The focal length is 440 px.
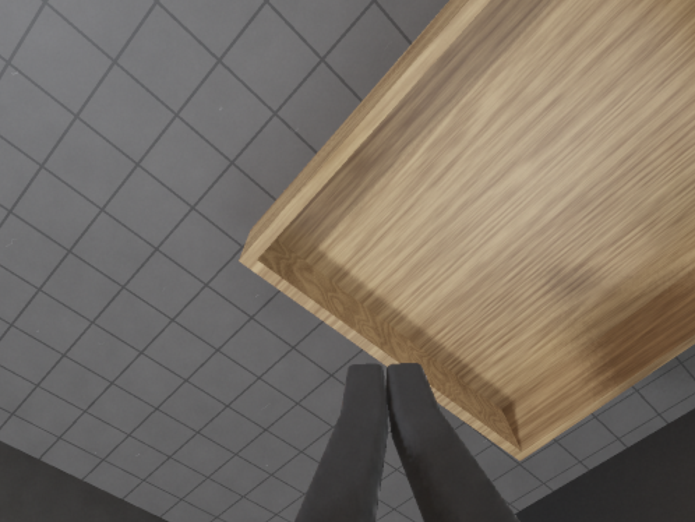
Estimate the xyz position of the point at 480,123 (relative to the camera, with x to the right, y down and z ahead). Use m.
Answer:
(0.067, -0.069, 0.219)

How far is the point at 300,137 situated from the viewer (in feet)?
0.725

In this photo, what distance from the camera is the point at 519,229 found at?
0.809 feet

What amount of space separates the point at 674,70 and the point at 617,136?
3.7 cm

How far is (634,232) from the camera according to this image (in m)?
0.251

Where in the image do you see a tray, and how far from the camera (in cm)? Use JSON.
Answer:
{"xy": [514, 207], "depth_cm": 24.0}

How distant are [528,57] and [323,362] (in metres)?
0.207

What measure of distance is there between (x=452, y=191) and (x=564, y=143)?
0.061m

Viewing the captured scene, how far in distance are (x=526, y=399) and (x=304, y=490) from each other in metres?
0.183

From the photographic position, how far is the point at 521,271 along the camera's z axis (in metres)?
0.259

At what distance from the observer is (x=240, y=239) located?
9.64 inches

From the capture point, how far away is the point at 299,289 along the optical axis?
21.8 cm

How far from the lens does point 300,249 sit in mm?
246

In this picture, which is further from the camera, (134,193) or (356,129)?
(134,193)

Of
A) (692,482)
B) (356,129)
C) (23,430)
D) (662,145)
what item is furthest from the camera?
(692,482)

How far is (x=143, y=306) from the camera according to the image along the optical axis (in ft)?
0.858

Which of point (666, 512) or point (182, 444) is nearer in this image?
point (182, 444)

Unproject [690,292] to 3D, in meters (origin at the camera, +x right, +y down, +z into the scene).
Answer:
(0.200, 0.018, 0.257)
